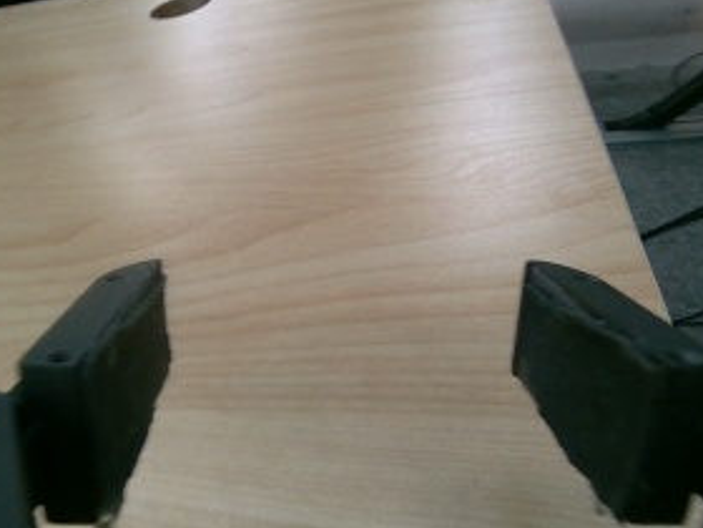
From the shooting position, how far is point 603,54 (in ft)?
5.05

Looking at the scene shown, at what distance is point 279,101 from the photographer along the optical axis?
10.88 inches

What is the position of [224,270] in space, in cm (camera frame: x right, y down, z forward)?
(-4.6, 0.2, 19.2)

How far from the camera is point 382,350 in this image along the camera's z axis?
15.9 centimetres

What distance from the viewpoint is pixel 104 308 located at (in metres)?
0.08

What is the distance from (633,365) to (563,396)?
1.8 centimetres

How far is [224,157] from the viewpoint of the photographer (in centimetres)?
24.6

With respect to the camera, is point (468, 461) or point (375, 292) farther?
point (375, 292)

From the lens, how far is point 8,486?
0.168 ft

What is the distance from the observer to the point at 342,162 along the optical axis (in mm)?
230

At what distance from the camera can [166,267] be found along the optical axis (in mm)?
198

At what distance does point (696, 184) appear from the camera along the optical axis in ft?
3.82

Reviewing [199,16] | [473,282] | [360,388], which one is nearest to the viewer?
[360,388]

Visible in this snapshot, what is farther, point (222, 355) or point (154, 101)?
point (154, 101)

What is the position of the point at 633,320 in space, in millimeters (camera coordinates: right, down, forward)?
(39, 8, 80)

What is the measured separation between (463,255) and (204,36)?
272mm

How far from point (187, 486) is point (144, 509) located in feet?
0.04

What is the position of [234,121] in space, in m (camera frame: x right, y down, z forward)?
(-0.059, -0.071, 0.270)

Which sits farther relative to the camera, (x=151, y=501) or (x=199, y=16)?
(x=199, y=16)

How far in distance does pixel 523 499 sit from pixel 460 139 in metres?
0.15

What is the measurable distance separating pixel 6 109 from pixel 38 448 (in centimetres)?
34.8

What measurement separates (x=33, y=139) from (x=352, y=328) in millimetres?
239

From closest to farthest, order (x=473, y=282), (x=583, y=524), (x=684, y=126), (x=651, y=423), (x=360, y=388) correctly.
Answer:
(x=651, y=423) → (x=583, y=524) → (x=360, y=388) → (x=473, y=282) → (x=684, y=126)
